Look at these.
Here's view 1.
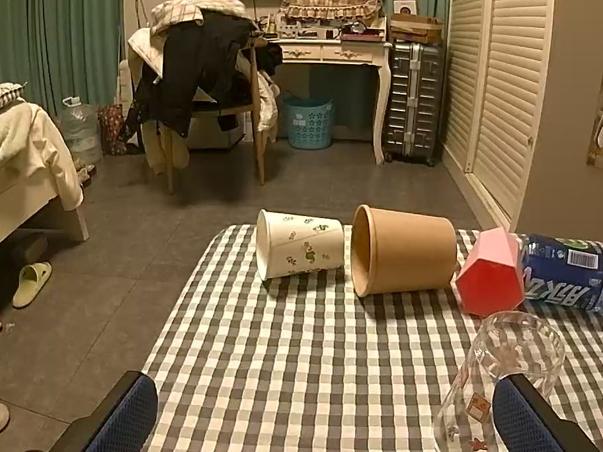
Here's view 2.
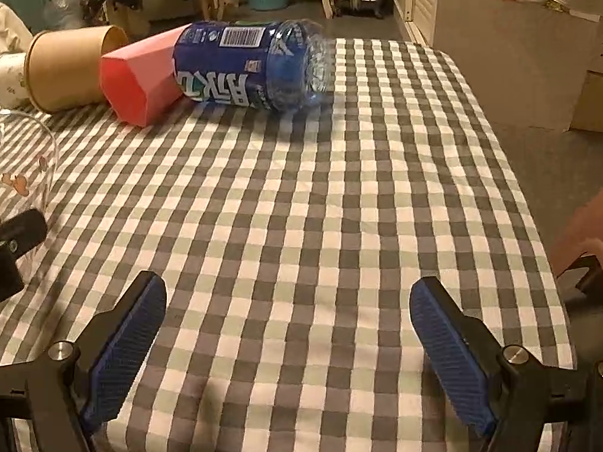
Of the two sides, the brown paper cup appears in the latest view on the left.
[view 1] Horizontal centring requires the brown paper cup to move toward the left.
